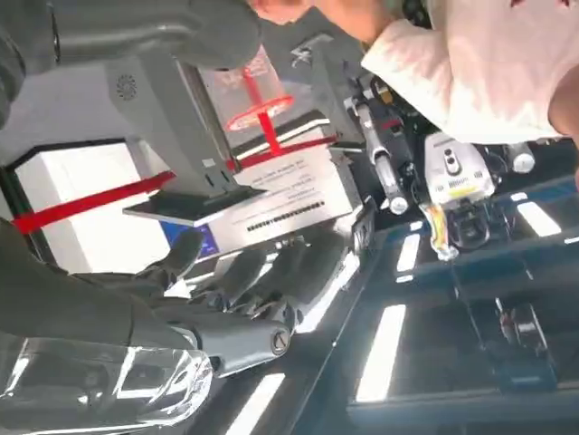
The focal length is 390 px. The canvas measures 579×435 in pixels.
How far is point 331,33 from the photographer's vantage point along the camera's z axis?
336.9 centimetres

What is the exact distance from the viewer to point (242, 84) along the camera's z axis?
44.8 centimetres

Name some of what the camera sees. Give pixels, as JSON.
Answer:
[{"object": "white card", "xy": [286, 199]}]

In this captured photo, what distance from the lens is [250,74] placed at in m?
0.449

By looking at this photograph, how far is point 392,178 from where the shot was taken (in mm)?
2072

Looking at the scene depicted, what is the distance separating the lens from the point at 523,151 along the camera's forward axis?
74.03 inches
